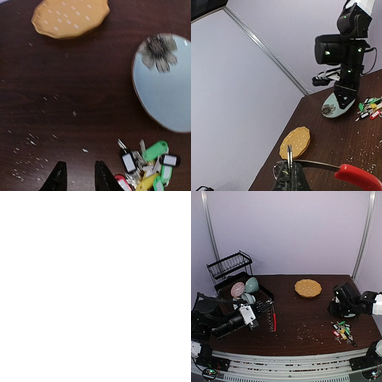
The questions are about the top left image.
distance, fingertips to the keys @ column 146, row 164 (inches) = 6.4
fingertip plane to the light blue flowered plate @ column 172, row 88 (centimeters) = 13.4
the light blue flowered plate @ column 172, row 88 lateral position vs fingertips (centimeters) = right 17.3
